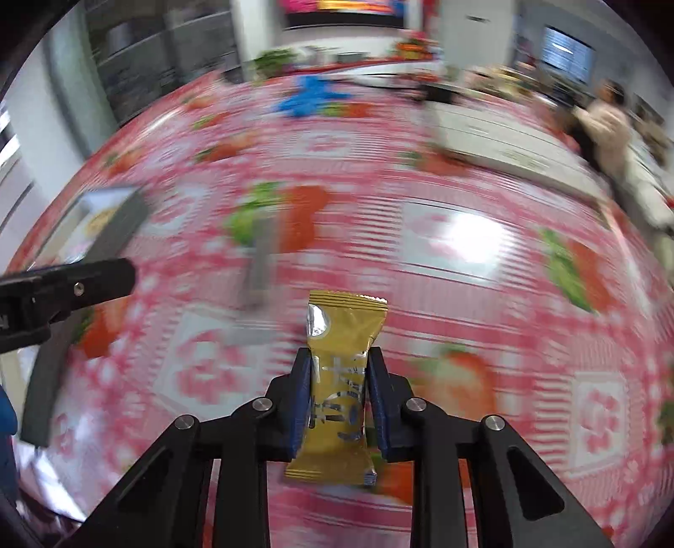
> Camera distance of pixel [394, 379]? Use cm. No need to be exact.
I'd say 9 centimetres.
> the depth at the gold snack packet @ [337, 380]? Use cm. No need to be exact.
Roughly 11 centimetres from the viewpoint.
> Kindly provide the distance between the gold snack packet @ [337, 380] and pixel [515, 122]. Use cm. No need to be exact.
Somewhere around 46 centimetres.
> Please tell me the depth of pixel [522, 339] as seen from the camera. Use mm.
124 millimetres.
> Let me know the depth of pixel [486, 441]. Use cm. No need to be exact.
Somewhere near 6 centimetres.
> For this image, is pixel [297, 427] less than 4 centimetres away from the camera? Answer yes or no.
No
